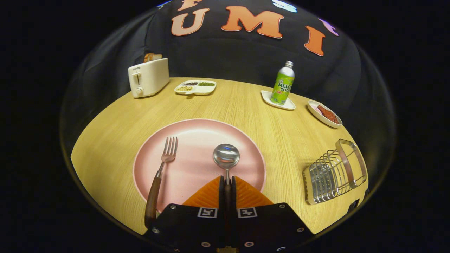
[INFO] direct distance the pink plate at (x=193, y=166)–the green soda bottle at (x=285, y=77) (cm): 38.9
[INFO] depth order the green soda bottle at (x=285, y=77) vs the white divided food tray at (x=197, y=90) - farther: white divided food tray
